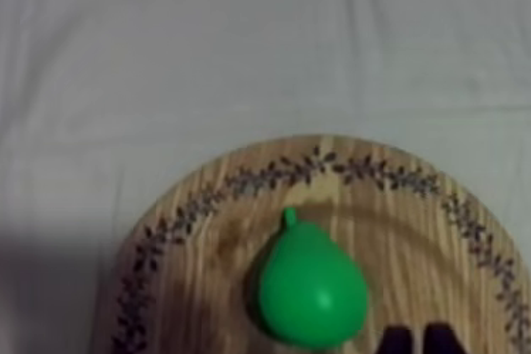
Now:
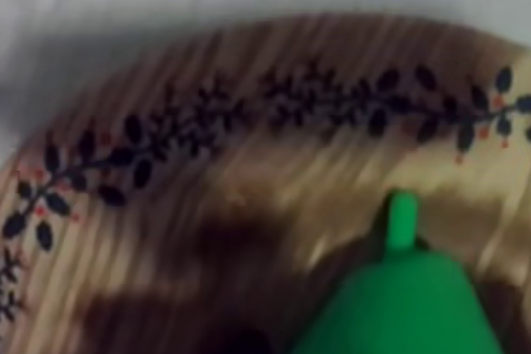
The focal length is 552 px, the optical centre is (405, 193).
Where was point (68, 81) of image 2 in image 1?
[142, 203]
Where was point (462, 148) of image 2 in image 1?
[308, 183]
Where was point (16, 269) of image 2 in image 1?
[143, 283]
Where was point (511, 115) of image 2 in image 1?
[324, 164]
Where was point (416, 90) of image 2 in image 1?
[283, 166]
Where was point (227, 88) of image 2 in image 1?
[212, 187]
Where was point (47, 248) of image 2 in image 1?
[155, 270]
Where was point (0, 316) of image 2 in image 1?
[139, 307]
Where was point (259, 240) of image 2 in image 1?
[241, 241]
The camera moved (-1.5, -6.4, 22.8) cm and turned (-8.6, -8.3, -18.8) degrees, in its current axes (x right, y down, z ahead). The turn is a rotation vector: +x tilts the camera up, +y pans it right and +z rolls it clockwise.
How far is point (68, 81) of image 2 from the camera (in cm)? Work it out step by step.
Same point in image 1: (142, 203)
Lens distortion: too large to triangulate
Estimated depth: about 14.0 cm
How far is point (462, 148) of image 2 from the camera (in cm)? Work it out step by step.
Same point in image 1: (308, 183)
Lens distortion: small
With the camera's turn undone = (308, 183) rotated by (8.6, 8.3, 18.8) degrees = (409, 83)
Parallax in y = 83 - 148 = -65 px
Pixels from centre = 83 - 193 = -110 px
Depth = (focal length * move down - pixels from centre * move ahead) / parallax = (552 * (-6.4) - (-110) * 22.8) / (-65) = (-3532.8 - (-2508)) / (-65) = -1024.8 / (-65) = 15.8 cm
